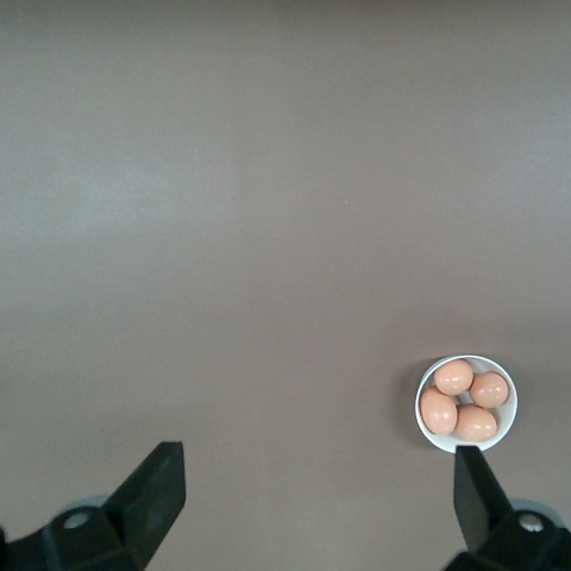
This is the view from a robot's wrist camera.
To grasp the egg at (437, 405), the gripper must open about 0.040 m.
